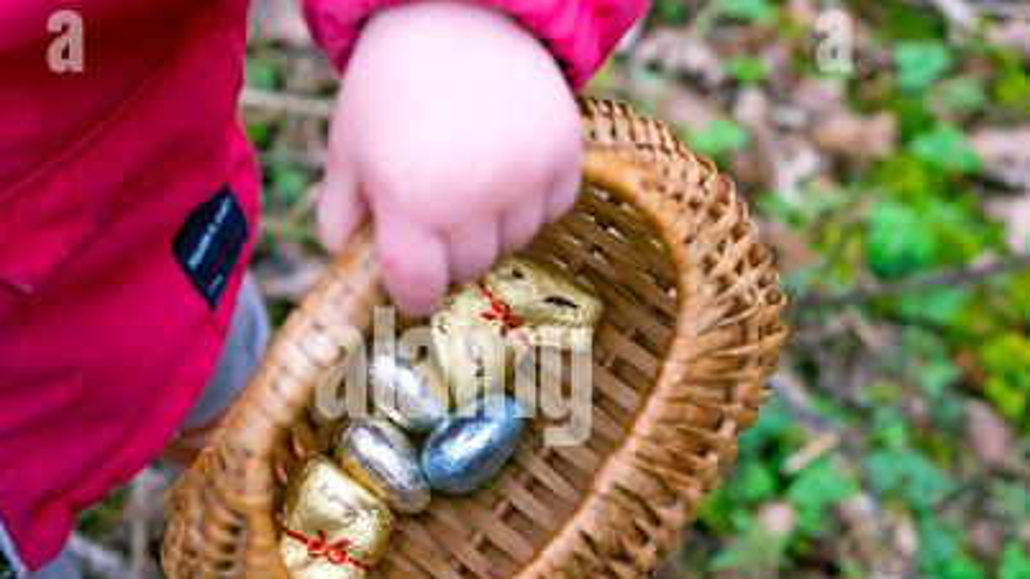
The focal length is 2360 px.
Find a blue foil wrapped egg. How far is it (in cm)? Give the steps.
Location: (472, 444)
Edge pixels: (431, 482), (521, 406)
Span in pixels = sqrt((521 - 431)**2 + (482 - 406)**2) = 118 px
True span ~ 3.6 cm
Depth = focal length * true span / span in pixels = 2360 * 3.6 / 118 = 72.0 cm
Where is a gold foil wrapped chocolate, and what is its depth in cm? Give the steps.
Location: (508, 324)
Edge pixels: (439, 357), (588, 288)
Span in pixels = sqrt((588 - 439)**2 + (357 - 288)**2) = 164 px
True span ~ 5.0 cm
Depth = focal length * true span / span in pixels = 2360 * 5.0 / 164 = 72.0 cm
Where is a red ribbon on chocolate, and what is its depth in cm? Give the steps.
Location: (329, 549)
Edge pixels: (285, 531), (367, 564)
Span in pixels = sqrt((367 - 285)**2 + (564 - 531)**2) = 88 px
True span ~ 2.6 cm
Depth = focal length * true span / span in pixels = 2360 * 2.6 / 88 = 69.7 cm
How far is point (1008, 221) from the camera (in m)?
0.99
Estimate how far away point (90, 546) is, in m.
0.87
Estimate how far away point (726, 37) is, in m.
1.06
